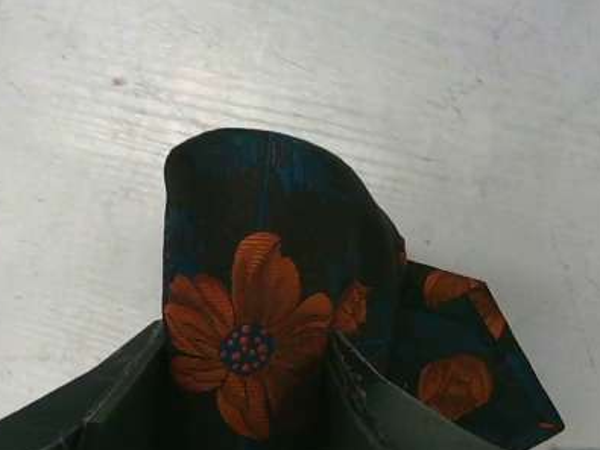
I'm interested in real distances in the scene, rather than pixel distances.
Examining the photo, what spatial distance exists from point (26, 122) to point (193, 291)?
4.35 inches

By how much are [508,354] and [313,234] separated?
8.5cm

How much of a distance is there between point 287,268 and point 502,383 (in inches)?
3.44

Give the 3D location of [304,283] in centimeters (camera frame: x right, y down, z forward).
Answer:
(0.1, 1.2, 12.6)

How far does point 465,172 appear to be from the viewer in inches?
7.81

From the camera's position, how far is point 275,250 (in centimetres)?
12.4

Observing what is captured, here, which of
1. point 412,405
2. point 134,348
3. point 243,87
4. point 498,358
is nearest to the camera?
point 412,405

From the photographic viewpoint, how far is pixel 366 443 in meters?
0.08

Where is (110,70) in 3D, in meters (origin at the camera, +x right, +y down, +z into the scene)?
(-0.062, -0.050, 0.196)

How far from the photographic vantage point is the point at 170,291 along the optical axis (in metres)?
0.12

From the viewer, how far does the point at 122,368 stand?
0.351 feet

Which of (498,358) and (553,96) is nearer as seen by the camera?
(498,358)

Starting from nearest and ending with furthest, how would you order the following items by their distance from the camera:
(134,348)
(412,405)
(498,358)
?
(412,405) < (134,348) < (498,358)

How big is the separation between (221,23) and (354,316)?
0.11 meters

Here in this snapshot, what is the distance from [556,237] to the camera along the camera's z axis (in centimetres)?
19.9

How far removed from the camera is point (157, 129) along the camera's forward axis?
196mm

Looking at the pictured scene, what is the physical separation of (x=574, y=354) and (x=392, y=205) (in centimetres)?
7.8

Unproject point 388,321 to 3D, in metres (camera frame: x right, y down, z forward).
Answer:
(0.022, 0.025, 0.152)

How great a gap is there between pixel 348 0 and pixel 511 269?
0.10 m

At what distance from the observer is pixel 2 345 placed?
0.19 m

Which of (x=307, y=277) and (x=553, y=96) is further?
(x=553, y=96)

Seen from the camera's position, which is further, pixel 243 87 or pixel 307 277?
pixel 243 87

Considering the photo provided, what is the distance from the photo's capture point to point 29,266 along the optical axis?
0.20m
